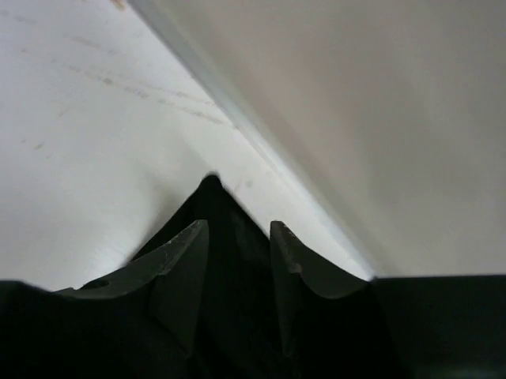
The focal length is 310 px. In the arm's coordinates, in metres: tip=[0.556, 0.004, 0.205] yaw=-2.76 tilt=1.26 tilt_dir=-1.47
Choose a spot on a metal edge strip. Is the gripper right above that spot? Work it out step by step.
Metal edge strip: pixel (261, 151)
Going straight down, the gripper lands at: (118, 252)
Gap right in the picture ≈ 0.166 m
Gap up in the picture ≈ 0.142 m
Picture right, in the arm's axes = (cos(yaw), sin(yaw)) = (cos(-2.76), sin(-2.76)) = (-0.928, -0.372)
Picture up, in the arm's axes = (-sin(yaw), cos(yaw)) = (0.372, -0.928)
Move = gap right × picture right + gap up × picture up = 0.166 × (-0.928, -0.372) + 0.142 × (0.372, -0.928) = (-0.101, -0.194) m
Goal = tip + move = (0.556, 0.004) + (-0.101, -0.194) = (0.455, -0.190) m
Distance to move = √((-0.101)² + (-0.194)²) = 0.219 m
Lined up (within 0.02 m)? 0.219 ≥ 0.02, so no
